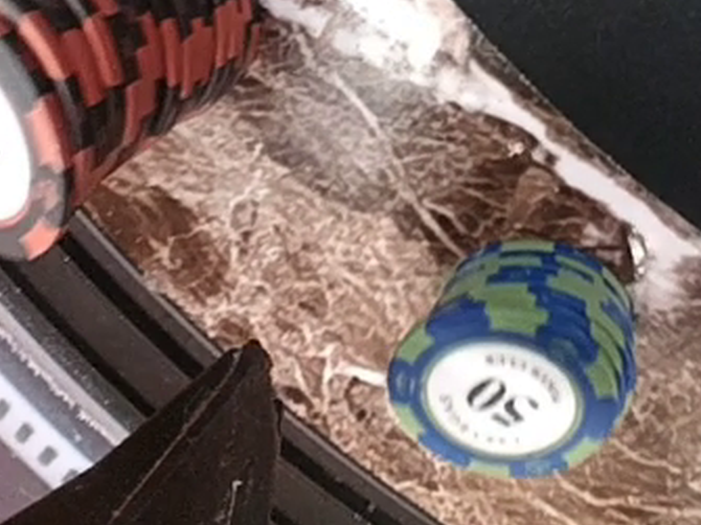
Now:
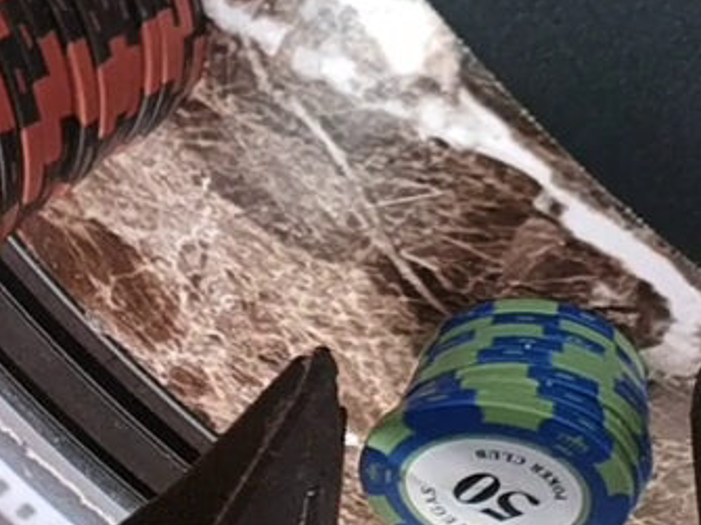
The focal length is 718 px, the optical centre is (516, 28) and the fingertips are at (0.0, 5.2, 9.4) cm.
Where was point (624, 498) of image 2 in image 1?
[611, 403]
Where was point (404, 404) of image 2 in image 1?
[427, 319]
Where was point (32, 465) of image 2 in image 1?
[83, 428]
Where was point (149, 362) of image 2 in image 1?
[200, 317]
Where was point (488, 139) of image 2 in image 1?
[494, 101]
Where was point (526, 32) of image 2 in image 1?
[521, 12]
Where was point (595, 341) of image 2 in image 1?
[585, 273]
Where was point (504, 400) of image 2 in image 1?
[508, 311]
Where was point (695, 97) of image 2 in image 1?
[660, 62]
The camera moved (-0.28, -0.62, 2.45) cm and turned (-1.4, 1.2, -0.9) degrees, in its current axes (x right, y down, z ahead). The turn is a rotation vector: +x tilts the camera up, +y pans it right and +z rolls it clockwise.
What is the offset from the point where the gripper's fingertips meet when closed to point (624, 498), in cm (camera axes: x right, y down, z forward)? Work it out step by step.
In image 1: (611, 403)
Lens distortion: too large to triangulate
Estimated depth ≈ 8.4 cm
Right of the camera ≈ 1.5 cm
Down from the camera ≈ 6.6 cm
Offset = (right, down, depth) − fingertips = (1.5, 6.6, 8.4) − (0.0, 5.2, 9.4) = (1.5, 1.4, -1.0) cm
Would the fingertips close on that exact spot? yes
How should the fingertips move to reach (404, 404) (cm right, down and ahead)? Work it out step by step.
In image 1: (427, 319)
Lens distortion: too large to triangulate
Estimated depth ≈ 8.8 cm
Right of the camera ≈ -1.5 cm
Down from the camera ≈ 5.1 cm
Offset = (right, down, depth) − fingertips = (-1.5, 5.1, 8.8) − (0.0, 5.2, 9.4) = (-1.5, -0.1, -0.6) cm
Would the fingertips close on that exact spot? yes
